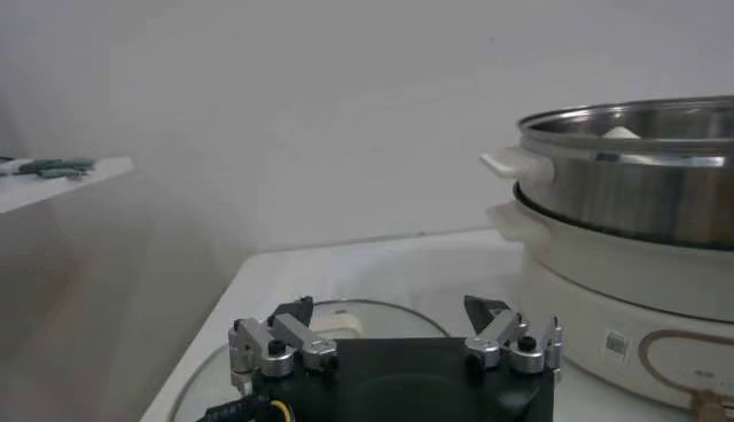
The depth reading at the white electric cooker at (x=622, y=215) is 268 millimeters.
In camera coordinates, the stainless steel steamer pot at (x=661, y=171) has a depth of 244 millimeters.
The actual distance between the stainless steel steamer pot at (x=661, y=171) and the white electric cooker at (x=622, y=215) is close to 38 millimeters.
